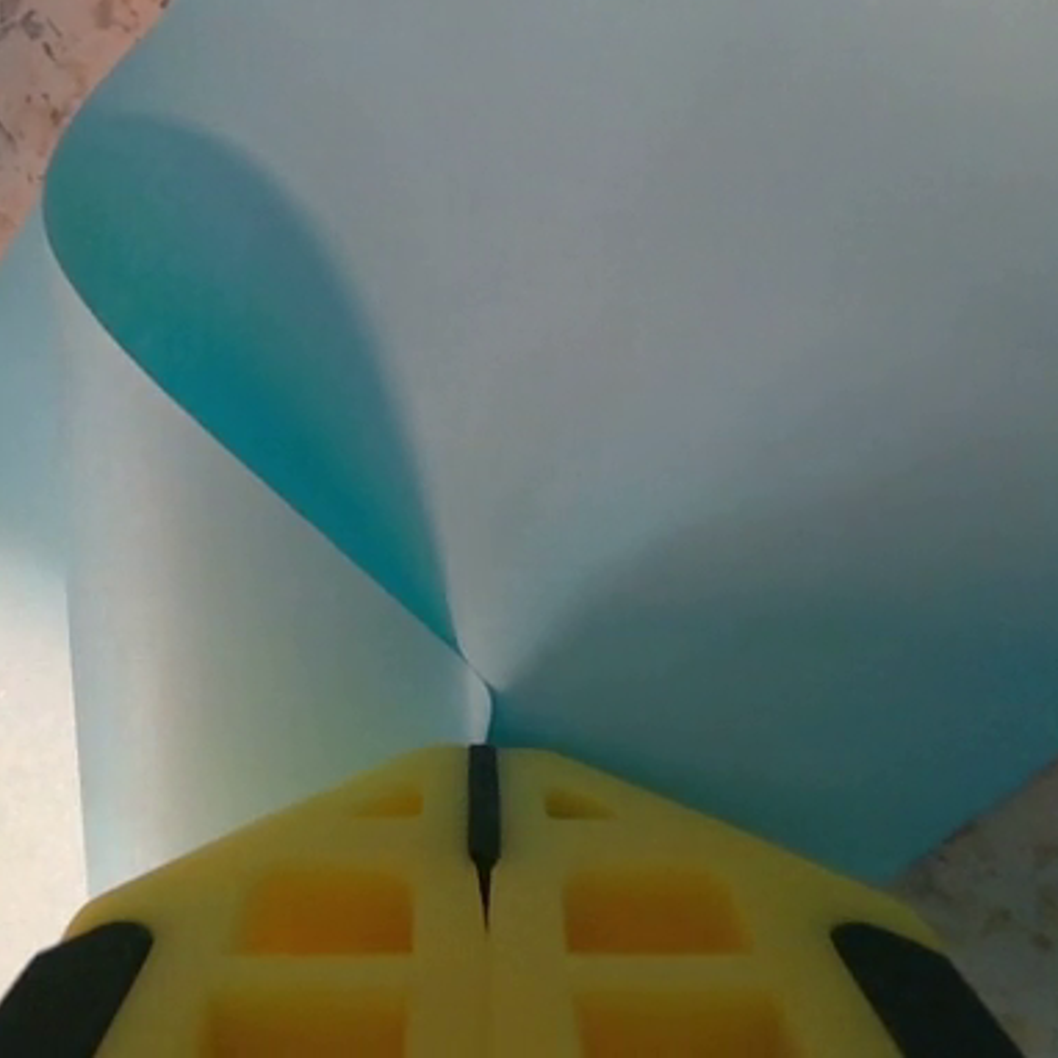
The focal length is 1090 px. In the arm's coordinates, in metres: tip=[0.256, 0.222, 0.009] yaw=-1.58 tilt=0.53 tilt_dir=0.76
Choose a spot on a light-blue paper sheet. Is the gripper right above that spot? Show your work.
Light-blue paper sheet: at (685, 281)
Spot straight below the gripper: (501, 792)
Offset right in the image ≈ 0.017 m
Offset up in the image ≈ 0.044 m
Image right, in the arm's axes = (cos(yaw), sin(yaw)) = (cos(-1.58), sin(-1.58)) = (-0.009, -1.000)
Image up, in the arm's axes = (-sin(yaw), cos(yaw)) = (1.000, -0.009)
Move = offset right × image right + offset up × image up = 0.017 × (-0.009, -1.000) + 0.044 × (1.000, -0.009) = (0.044, -0.017) m
Target = tip + move = (0.256, 0.222) + (0.044, -0.017) = (0.300, 0.205) m
Length of the move = √(0.044² + (-0.017)²) = 0.047 m
Lined up (within 0.02 m)? 0.047 ≥ 0.02, so no
